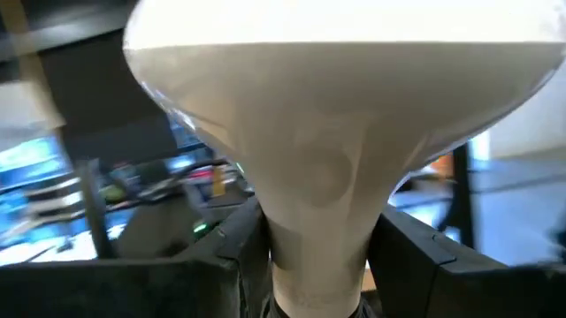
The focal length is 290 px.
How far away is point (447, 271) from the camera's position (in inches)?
2.23

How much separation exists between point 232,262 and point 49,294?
3.3 cm

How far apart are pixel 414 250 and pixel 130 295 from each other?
0.196ft

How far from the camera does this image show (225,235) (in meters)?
0.07

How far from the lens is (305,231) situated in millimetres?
79

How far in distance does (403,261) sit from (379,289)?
0.070 feet

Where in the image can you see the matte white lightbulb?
[336,132]

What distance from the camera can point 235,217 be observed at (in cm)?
8.7

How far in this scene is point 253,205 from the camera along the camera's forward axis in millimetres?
97

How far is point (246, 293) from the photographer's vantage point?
76mm

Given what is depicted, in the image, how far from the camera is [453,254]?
63 millimetres

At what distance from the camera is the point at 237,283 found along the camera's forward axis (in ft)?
0.22

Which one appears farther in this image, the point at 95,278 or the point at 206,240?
the point at 206,240

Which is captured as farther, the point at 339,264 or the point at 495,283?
the point at 339,264

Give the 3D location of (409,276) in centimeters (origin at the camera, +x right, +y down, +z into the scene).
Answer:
(3.1, 2.9, 7.1)

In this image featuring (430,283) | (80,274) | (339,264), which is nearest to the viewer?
(80,274)

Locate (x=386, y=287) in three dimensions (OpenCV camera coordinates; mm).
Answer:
(30, 38, 85)

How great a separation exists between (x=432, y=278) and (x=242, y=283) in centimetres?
4.5
